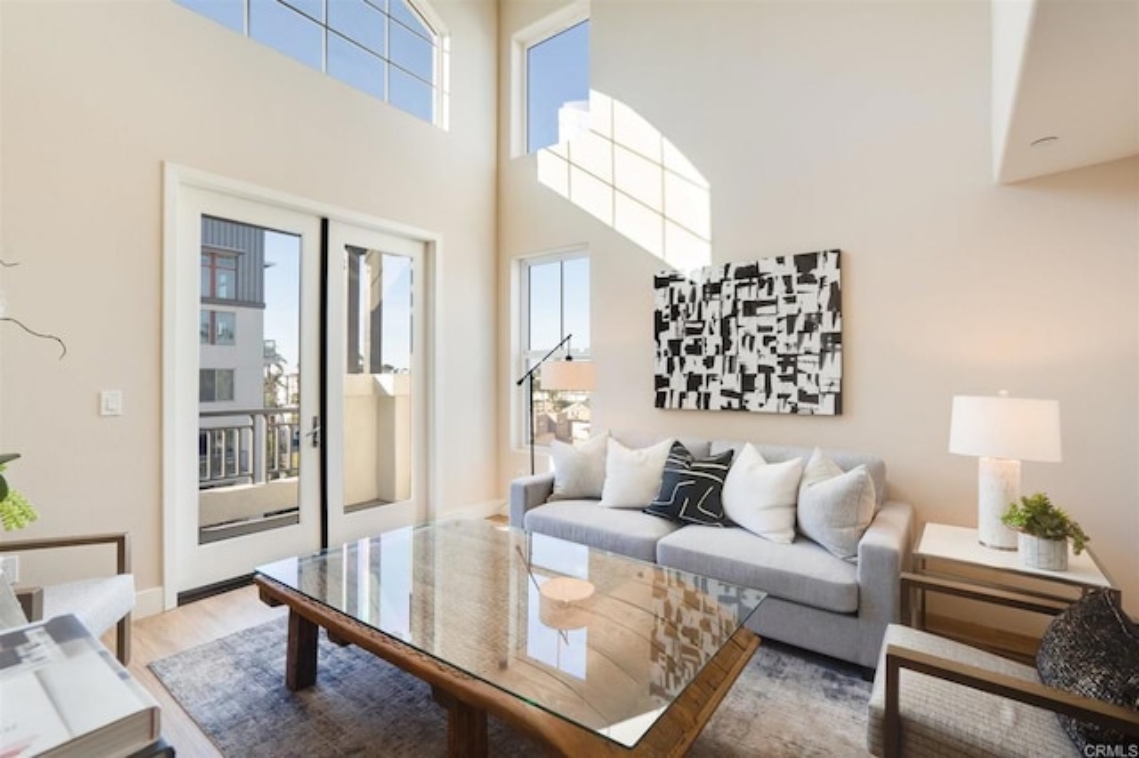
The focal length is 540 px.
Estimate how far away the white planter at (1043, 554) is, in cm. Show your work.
Edge pixels: (1017, 548), (1069, 557)
True span ≈ 19.8 cm
Span in the image = √((1069 - 1017)² + (557 - 548)²) = 53 px
Depth = focal length × true span / span in the image = 540 × 19.8 / 53 = 201.7 cm
